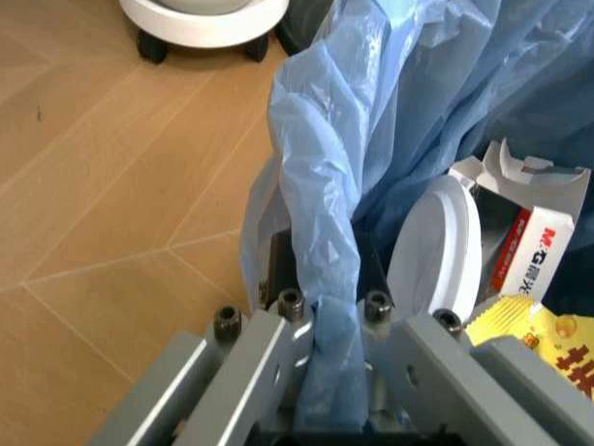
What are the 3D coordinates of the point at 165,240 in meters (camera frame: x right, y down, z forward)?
(-0.214, 0.021, 0.502)

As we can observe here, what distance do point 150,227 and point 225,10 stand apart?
1.174ft

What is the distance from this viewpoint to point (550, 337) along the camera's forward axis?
136 millimetres

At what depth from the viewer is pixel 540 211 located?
6.13 inches

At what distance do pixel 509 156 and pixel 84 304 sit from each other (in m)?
0.516

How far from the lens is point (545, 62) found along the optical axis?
153 mm

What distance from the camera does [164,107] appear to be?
0.632m

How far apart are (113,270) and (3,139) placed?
313mm

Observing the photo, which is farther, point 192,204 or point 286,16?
point 286,16

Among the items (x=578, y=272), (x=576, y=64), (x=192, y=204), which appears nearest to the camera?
(x=576, y=64)

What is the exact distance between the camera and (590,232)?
0.170m

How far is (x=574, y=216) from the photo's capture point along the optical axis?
155 mm

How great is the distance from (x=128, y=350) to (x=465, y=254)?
43.7cm

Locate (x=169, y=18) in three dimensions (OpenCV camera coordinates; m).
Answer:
(-0.249, -0.297, 0.598)

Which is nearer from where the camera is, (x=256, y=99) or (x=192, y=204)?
(x=192, y=204)

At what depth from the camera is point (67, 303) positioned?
0.440m

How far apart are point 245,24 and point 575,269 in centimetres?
62.2

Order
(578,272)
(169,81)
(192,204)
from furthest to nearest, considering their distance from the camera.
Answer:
(169,81), (192,204), (578,272)

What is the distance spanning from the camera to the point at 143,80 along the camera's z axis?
65.9cm

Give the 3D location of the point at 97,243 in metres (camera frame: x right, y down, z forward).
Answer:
(-0.315, 0.025, 0.484)

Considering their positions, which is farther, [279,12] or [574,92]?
[279,12]

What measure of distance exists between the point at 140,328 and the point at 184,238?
124mm

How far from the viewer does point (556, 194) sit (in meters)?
0.161
